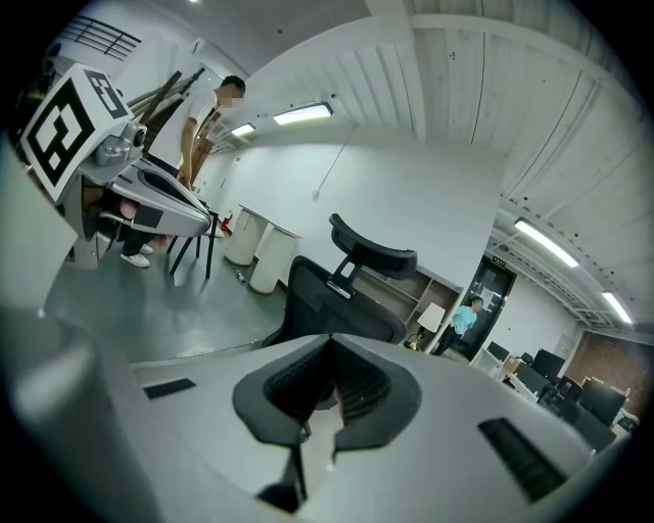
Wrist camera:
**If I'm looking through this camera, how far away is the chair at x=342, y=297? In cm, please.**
Approximately 49.7 cm

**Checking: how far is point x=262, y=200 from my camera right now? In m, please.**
Approximately 2.486 m

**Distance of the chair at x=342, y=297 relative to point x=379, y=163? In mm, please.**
Approximately 1742 mm

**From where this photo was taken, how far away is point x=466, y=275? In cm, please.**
Approximately 104.6 cm

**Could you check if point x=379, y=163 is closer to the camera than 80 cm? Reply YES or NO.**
NO

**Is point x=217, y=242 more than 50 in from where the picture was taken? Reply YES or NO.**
YES

